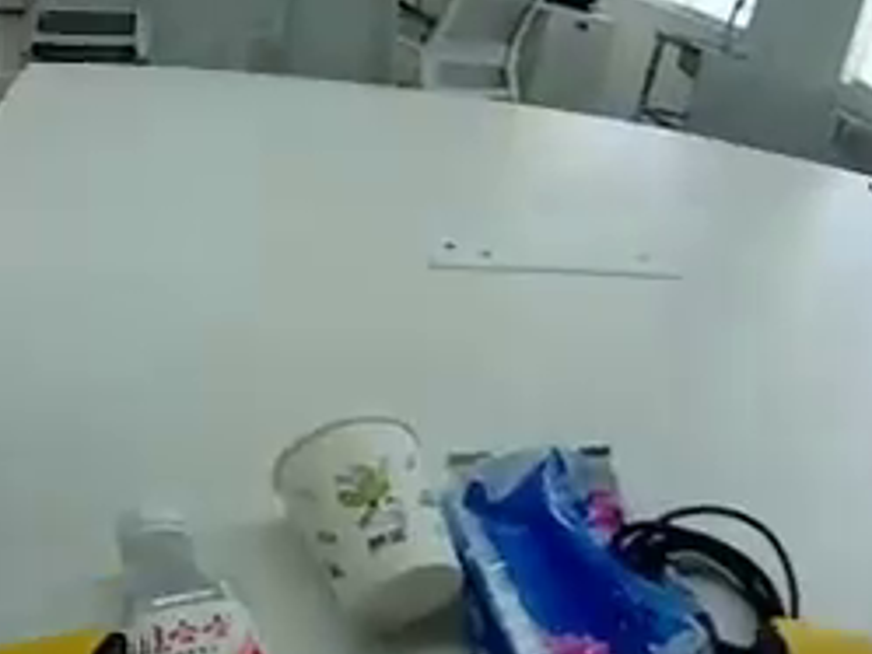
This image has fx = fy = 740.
### How long would the white paper cup at x=355, y=480 be if I held it up to a ruler (millimeters)? No need to be exact. Tell me briefly.
94 mm or so.

### What would you say the width of the white paper cup at x=355, y=480 is (millimeters)? No need to be exact. Tell me briefly.
Close to 58 mm.

